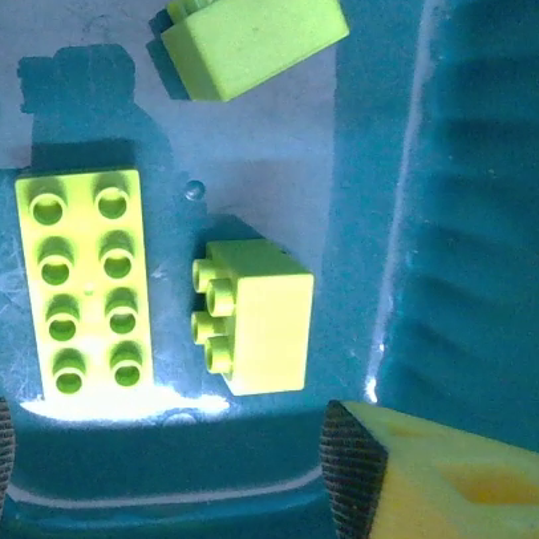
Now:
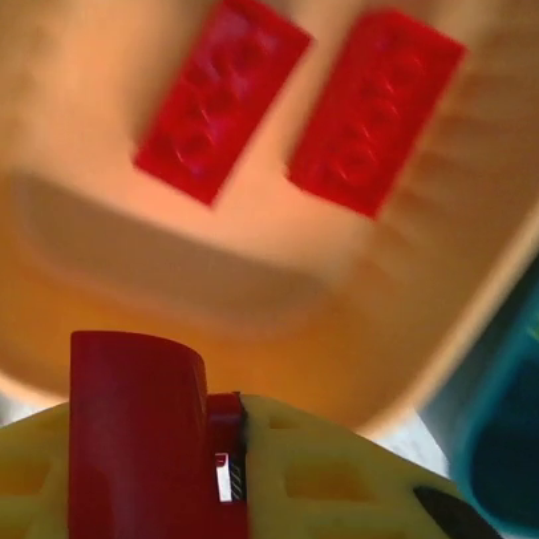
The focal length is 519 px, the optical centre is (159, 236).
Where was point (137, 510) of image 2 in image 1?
on the gripper
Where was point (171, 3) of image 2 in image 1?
out of view
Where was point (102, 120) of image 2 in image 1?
out of view
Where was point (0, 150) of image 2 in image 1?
out of view
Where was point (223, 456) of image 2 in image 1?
on the gripper
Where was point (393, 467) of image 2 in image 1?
on the gripper
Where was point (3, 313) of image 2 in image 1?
out of view
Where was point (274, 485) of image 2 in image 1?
on the gripper
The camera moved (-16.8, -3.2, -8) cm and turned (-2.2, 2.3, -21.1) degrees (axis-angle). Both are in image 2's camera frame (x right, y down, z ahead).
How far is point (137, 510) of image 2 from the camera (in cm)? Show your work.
Same point in image 1: it moves with the camera, so can't triangulate
Estimated depth ~ 5.1 cm
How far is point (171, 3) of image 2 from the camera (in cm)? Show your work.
Same point in image 1: out of view, so can't triangulate
Estimated depth ~ 17.5 cm
